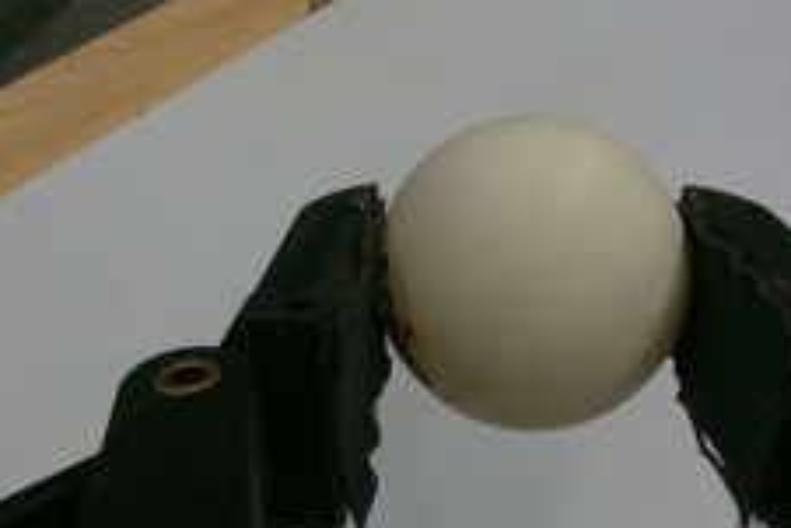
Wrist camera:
<question>Tell me how far into the scene the white ball at (537, 257) sits, measured from the camera. [m] Reply in plain English.</question>
<answer>In this image, the depth of the white ball at (537, 257) is roughly 0.09 metres.</answer>
<question>open gripper how much for the white ball at (537, 257) (m)? Reply in plain English.</question>
<answer>The real-world width of the white ball at (537, 257) is close to 0.04 metres.</answer>
